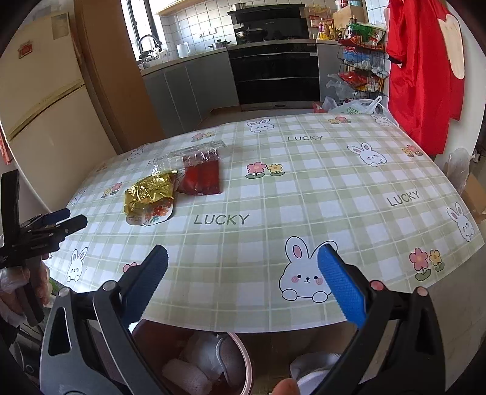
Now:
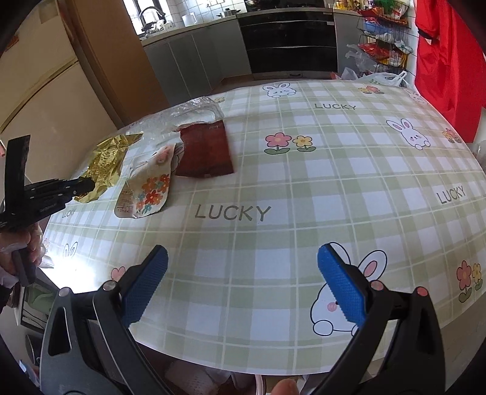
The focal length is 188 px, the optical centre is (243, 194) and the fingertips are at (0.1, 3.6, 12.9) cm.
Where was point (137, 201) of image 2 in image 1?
[145, 213]
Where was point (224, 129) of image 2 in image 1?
[215, 159]
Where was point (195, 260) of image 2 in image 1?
[194, 253]
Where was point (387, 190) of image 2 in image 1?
[339, 199]
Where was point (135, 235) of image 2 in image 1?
[145, 238]
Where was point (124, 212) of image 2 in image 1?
[134, 221]
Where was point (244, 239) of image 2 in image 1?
[230, 237]
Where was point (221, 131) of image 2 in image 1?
[213, 161]
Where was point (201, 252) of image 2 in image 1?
[199, 247]
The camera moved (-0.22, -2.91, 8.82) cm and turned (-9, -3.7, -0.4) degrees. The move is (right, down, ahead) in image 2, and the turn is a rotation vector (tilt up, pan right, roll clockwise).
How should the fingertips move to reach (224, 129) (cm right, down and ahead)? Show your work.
In image 1: (215, 159)
Lens distortion: small
Corrected for the turn = (215, 159) rotated by (9, 3.7, 0.4) degrees = (227, 127)
Disparity in x = 227 - 224 = 3 px, too small to triangulate
Estimated depth ≈ 32.8 cm
Right of the camera ≈ -3.4 cm
Down from the camera ≈ -12.0 cm
Offset = (right, down, depth) - fingertips = (-3.4, -12.0, 32.8) - (0.1, 3.6, 12.9) = (-3.5, -15.6, 19.9) cm
Between the fingers? no
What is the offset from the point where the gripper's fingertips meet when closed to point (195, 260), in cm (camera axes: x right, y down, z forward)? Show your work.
In image 1: (194, 253)
Lens distortion: small
Corrected for the turn = (194, 253) rotated by (9, 3.7, 0.4) degrees = (208, 221)
Disparity in y = 221 - 260 = -39 px
Pixels from centre = 221 - 194 = 27 px
Depth = (focal length * move down - pixels from centre * move ahead) / disparity = (188 * (-2.91) - 27 * 8.82) / (-39) = (-547.08 - 238.14) / (-39) = -785.22 / (-39) = 20.1 cm
Right of the camera ≈ -5.5 cm
Down from the camera ≈ 7.6 cm
Offset = (right, down, depth) - fingertips = (-5.5, 7.6, 20.1) - (0.1, 3.6, 12.9) = (-5.6, 4.0, 7.2) cm
Between the fingers? no
